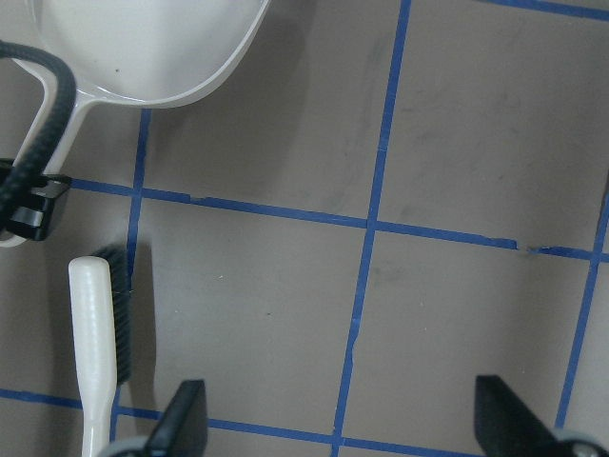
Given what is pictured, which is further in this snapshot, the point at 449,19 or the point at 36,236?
the point at 449,19

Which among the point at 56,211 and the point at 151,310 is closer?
the point at 56,211

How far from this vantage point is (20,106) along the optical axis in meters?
0.444

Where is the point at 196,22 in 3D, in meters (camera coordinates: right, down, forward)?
(-0.111, -0.198, 0.429)

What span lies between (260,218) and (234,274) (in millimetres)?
65

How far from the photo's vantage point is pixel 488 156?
44.8 cm

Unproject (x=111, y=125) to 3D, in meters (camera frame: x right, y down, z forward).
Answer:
(-0.201, -0.102, 0.446)

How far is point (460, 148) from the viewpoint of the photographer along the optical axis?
447 millimetres

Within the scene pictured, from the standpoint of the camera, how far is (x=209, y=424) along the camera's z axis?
477 millimetres

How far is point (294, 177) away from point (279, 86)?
9.3 cm

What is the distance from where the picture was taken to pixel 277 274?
46.1cm

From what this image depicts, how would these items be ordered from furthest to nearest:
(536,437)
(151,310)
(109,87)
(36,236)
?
(151,310) > (109,87) > (36,236) > (536,437)

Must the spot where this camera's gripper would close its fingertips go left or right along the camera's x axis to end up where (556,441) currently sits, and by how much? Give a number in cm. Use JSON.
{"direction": "right", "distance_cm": 5.2}

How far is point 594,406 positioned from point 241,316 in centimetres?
39.3

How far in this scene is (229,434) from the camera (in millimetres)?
477

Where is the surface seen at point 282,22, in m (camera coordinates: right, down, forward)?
(-0.028, -0.201, 0.436)

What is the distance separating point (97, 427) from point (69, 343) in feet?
0.327

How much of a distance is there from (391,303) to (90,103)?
34.2cm

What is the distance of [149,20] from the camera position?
16.83 inches

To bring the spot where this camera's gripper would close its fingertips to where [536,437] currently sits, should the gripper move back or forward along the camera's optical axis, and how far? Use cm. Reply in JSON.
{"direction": "back", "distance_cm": 5.0}

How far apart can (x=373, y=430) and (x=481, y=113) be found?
0.353 m

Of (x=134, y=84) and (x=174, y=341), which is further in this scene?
(x=174, y=341)

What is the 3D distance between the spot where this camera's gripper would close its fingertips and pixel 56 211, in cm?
23.7

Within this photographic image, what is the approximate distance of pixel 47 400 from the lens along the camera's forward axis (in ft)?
1.558

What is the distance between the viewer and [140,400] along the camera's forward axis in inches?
18.66

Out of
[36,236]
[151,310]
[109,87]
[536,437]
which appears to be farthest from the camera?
[151,310]

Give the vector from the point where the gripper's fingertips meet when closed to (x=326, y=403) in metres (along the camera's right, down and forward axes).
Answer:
(0.007, 0.132, 0.314)
